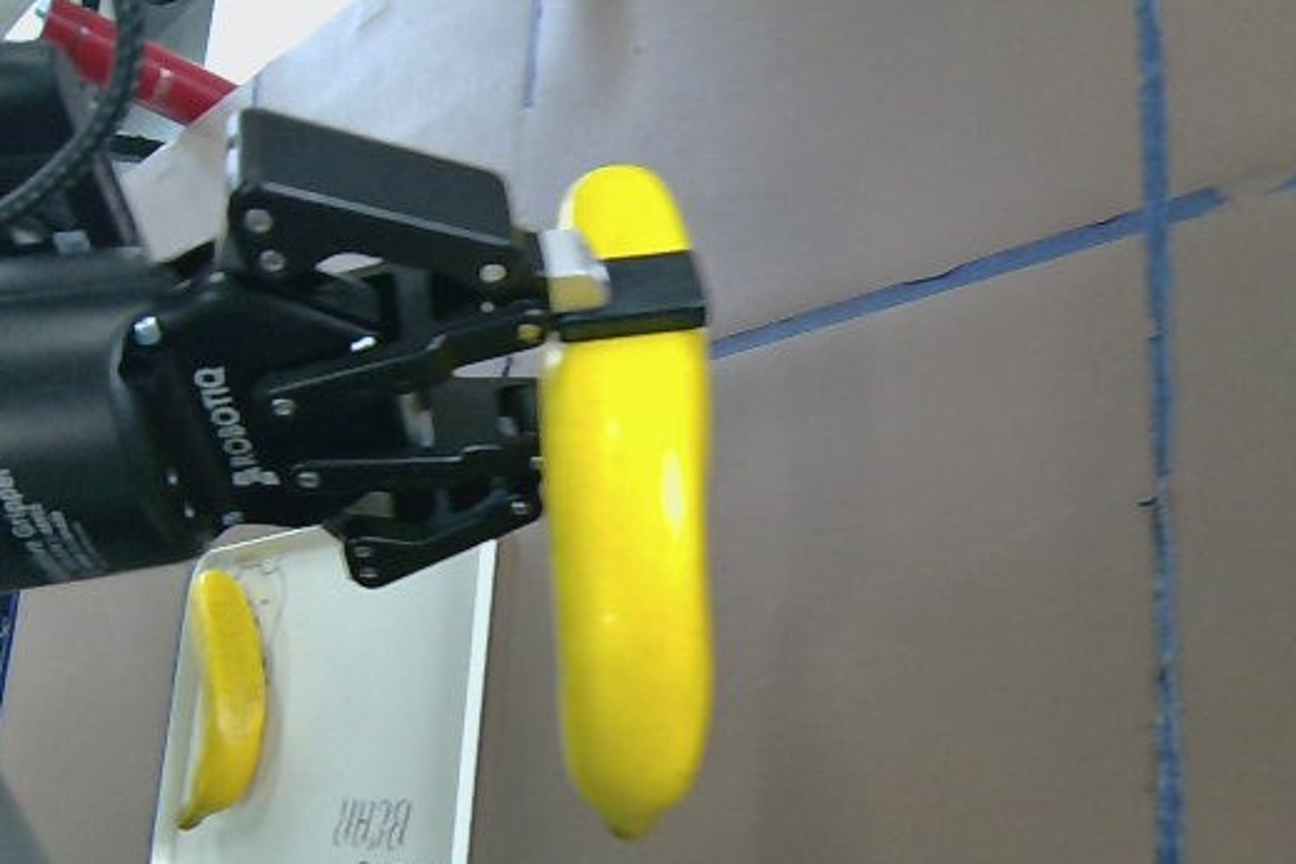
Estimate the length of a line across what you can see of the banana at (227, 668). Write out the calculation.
Real size ≈ 16.8 cm
Opposite edges: (220, 809), (232, 578)
Apparent size = √((232 − 220)² + (809 − 578)²) = 231 px
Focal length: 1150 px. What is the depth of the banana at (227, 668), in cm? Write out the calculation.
Depth = focal length × real size ÷ apparent size = 1150 × 16.8 ÷ 231 = 83.6 cm
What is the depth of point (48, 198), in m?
0.240
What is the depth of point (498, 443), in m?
0.276
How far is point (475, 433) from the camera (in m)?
0.275
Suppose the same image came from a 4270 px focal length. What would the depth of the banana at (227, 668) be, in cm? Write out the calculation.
Depth = focal length × real size ÷ apparent size = 4270 × 16.8 ÷ 231 = 310.5 cm
